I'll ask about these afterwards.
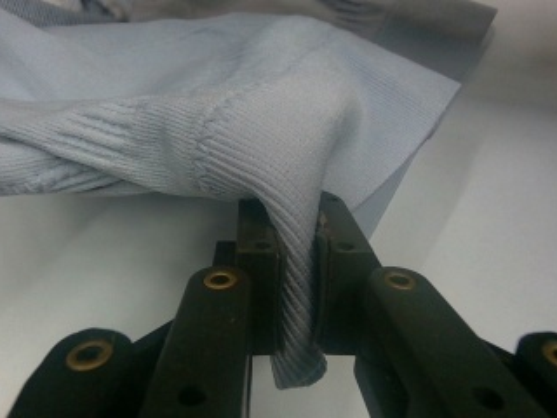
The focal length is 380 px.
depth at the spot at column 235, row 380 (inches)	2
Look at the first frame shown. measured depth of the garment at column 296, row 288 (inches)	3
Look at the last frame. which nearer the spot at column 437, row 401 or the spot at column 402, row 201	spot at column 437, row 401
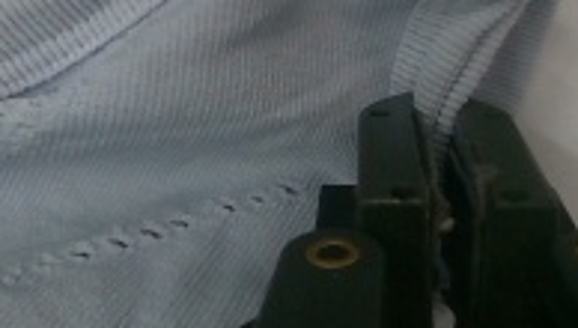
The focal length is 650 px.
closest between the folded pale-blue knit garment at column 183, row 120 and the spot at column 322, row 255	spot at column 322, row 255
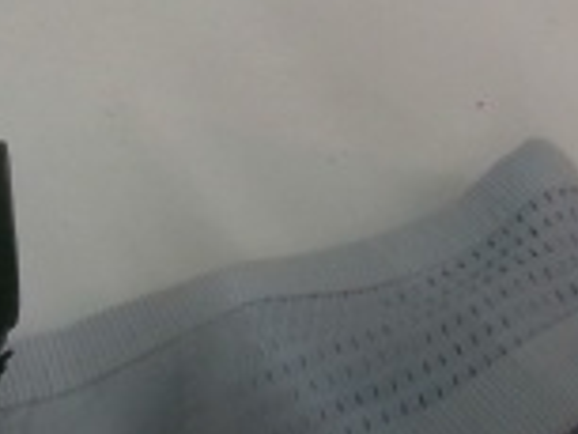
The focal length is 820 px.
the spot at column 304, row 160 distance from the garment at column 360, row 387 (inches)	3
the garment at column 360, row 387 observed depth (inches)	5
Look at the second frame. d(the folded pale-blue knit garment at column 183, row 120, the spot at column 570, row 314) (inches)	3
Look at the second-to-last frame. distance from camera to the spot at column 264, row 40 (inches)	4
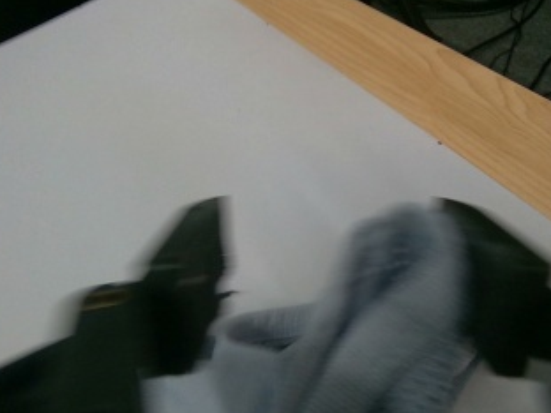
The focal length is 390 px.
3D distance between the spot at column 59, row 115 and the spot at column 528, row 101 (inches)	15
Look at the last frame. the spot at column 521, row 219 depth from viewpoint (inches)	8
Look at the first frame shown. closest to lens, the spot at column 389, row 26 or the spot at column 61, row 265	spot at column 61, row 265
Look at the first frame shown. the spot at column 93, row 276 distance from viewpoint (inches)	7
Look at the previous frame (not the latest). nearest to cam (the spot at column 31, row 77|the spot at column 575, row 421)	spot at column 575, row 421
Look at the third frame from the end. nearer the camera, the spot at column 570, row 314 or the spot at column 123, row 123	spot at column 570, row 314
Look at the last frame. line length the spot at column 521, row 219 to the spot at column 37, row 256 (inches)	11
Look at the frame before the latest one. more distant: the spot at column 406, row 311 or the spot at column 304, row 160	spot at column 304, row 160
